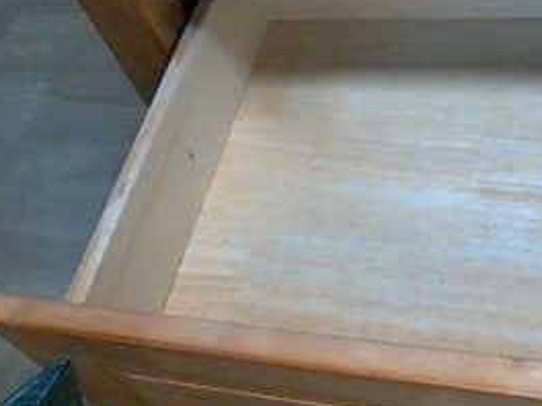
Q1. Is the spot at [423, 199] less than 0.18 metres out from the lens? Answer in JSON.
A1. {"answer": false}

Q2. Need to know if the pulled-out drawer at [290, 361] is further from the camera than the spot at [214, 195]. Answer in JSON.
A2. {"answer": false}

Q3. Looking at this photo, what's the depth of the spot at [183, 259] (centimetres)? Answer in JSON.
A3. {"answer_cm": 46.2}

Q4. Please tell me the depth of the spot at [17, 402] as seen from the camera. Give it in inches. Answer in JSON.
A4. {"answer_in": 3.5}

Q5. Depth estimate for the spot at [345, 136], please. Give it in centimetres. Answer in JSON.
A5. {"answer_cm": 47.5}

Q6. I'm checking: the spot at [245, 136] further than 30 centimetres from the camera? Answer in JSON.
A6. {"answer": true}

